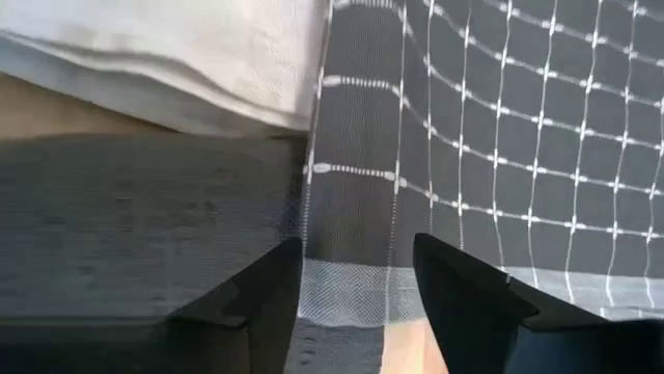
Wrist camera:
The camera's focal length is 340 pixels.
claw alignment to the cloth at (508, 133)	Right: 92 millimeters and up: 20 millimeters
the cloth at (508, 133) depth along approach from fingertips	100 millimeters
